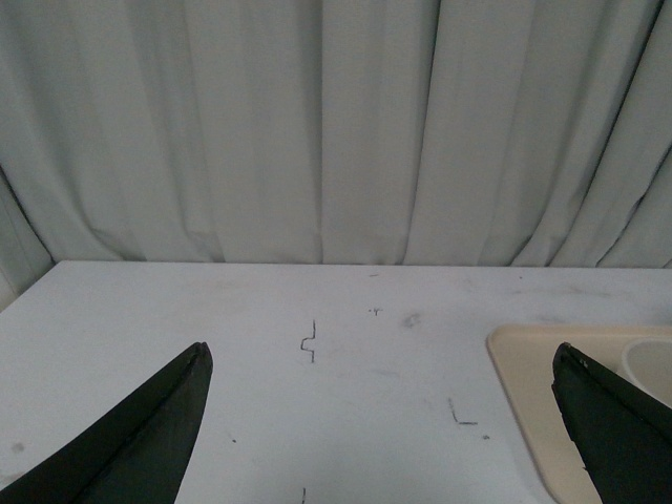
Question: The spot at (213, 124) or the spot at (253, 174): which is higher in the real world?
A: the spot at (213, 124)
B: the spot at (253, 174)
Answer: A

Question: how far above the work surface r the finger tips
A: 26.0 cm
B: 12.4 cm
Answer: A

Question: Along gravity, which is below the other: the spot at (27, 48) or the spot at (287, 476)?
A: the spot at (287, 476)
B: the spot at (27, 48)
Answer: A

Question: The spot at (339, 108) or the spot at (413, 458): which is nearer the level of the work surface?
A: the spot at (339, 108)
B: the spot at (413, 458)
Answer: B

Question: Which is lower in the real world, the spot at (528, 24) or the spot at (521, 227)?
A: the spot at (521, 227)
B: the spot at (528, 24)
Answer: A

